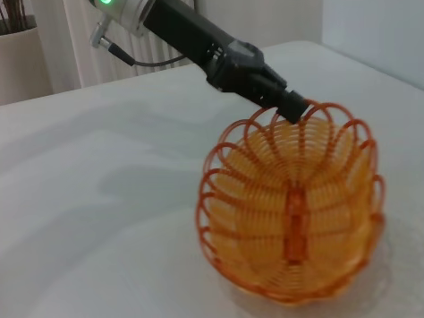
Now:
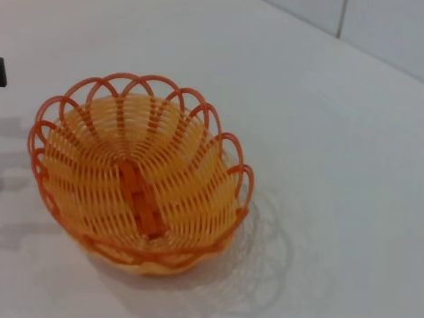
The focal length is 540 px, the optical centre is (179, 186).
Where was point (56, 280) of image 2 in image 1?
out of view
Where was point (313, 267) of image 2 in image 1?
out of view
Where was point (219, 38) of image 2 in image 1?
[417, 140]
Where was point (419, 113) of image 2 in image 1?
out of view
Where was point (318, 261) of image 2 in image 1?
out of view
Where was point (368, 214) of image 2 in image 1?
out of view
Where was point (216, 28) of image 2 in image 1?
[413, 130]
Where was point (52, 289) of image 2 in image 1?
out of view
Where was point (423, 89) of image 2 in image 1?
out of view
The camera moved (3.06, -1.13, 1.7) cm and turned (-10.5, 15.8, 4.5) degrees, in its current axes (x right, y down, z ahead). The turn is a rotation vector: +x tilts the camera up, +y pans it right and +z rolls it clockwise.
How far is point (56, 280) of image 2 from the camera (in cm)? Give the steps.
Same point in image 1: out of view, so can't triangulate
Estimated depth ~ 30.0 cm
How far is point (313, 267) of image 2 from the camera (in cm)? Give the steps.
Same point in image 1: out of view, so can't triangulate
Estimated depth ~ 30.1 cm
